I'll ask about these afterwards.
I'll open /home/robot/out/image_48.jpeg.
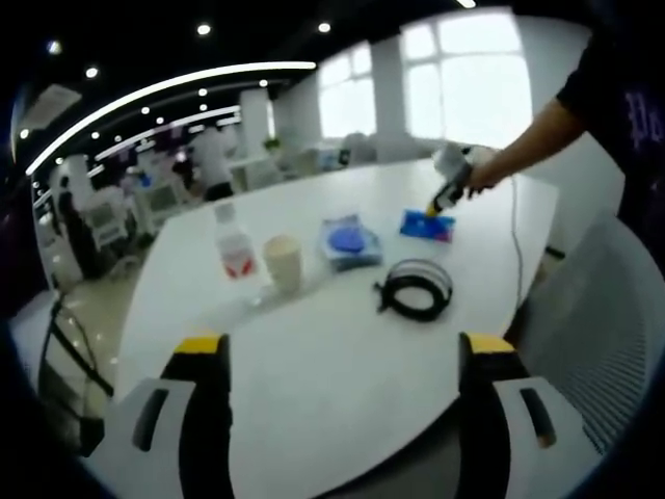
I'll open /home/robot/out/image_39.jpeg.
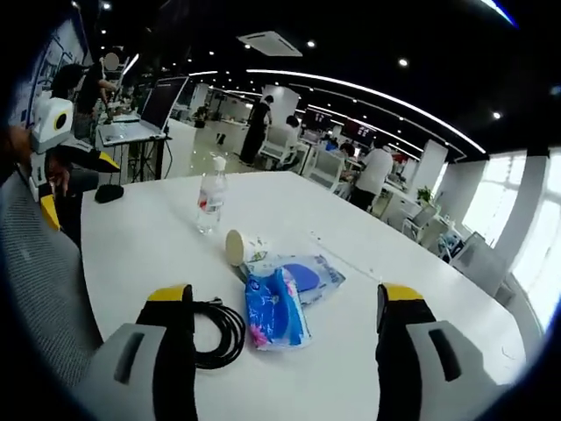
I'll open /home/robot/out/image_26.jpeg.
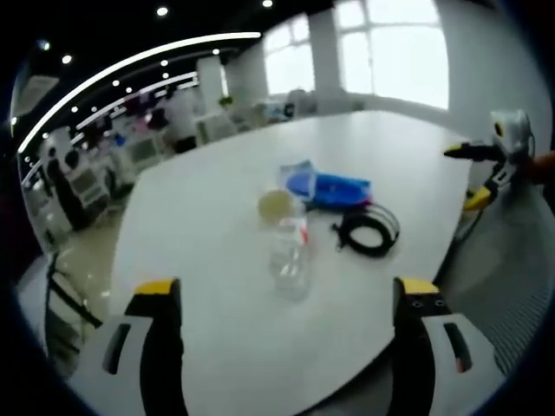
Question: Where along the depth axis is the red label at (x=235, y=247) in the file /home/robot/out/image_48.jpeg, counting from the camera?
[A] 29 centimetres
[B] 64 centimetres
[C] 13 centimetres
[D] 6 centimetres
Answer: [A] 29 centimetres

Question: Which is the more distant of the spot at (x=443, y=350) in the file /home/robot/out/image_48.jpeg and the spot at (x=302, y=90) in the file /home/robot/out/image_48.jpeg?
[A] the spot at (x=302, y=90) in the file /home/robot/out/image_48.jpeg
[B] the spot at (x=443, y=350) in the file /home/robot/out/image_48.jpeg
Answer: [A] the spot at (x=302, y=90) in the file /home/robot/out/image_48.jpeg

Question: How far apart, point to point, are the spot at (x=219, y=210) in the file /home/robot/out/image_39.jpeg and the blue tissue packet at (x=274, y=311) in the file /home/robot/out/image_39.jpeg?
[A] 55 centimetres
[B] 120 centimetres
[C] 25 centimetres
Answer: [C] 25 centimetres

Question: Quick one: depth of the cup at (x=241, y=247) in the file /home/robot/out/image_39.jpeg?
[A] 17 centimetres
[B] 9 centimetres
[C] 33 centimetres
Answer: [C] 33 centimetres

